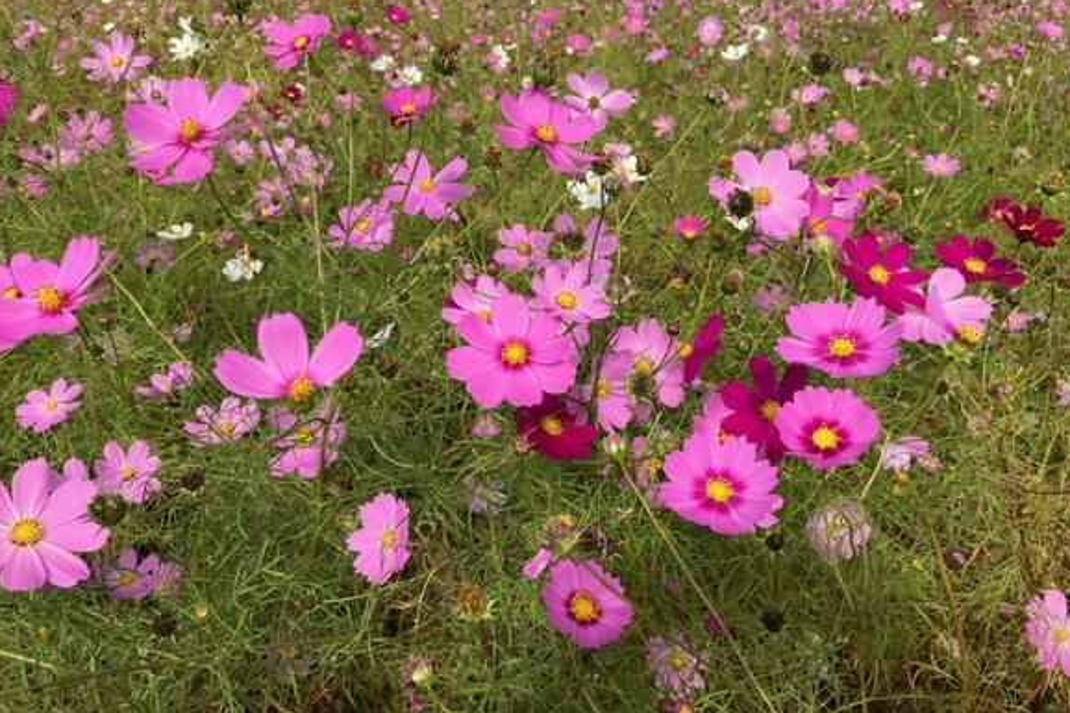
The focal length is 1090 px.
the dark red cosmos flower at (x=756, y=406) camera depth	58.0 centimeters
